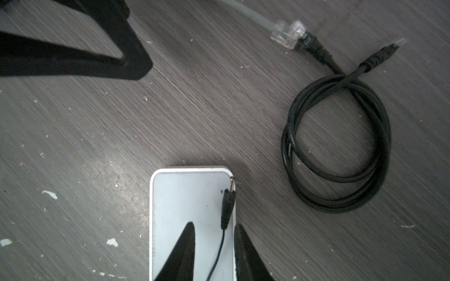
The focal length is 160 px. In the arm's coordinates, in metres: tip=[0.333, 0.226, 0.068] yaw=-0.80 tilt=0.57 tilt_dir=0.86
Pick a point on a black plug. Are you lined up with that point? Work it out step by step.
Black plug: pixel (225, 202)
Going straight down, the gripper lands at: (215, 213)
Offset right in the picture ≈ 0.008 m
Offset up in the picture ≈ 0.010 m
Picture right, in the arm's axes = (cos(yaw), sin(yaw)) = (cos(-0.80), sin(-0.80)) = (0.697, -0.717)
Picture up, in the arm's axes = (-sin(yaw), cos(yaw)) = (0.717, 0.697)
Move = offset right * picture right + offset up * picture up = 0.008 * (0.697, -0.717) + 0.010 * (0.717, 0.697) = (0.013, 0.001) m
New position = tip + move = (0.333, 0.226) + (0.013, 0.001) = (0.346, 0.227) m
Distance to move = sqrt(0.013^2 + 0.001^2) = 0.013 m
Lined up (within 0.02 m)? 0.013 < 0.02, so yes
